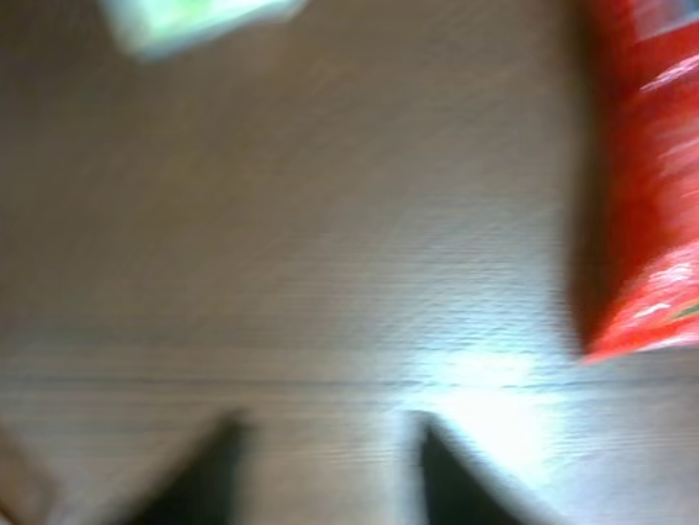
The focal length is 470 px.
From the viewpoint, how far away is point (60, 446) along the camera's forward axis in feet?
0.617

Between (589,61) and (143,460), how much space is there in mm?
238

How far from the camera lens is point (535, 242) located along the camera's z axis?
0.646 ft

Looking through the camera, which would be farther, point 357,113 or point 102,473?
point 102,473

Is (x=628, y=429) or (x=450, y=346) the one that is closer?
(x=450, y=346)

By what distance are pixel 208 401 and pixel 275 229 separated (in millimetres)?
78

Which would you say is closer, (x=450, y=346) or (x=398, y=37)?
(x=398, y=37)

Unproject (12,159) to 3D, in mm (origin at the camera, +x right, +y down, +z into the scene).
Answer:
(-113, -34, 152)

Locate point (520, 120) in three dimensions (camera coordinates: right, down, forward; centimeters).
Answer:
(6.4, -5.3, 18.0)

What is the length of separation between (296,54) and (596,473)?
0.244 metres

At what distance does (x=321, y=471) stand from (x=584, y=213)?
16.0 cm

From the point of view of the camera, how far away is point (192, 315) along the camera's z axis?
180 millimetres

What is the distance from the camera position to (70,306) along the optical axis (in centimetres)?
17.1

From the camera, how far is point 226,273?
17.8cm

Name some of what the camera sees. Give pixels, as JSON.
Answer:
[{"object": "red packet", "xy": [688, 175]}]

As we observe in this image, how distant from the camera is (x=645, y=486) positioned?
0.254m

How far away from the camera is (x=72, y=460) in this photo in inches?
7.51

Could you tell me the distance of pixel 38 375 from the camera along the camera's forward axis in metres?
0.177
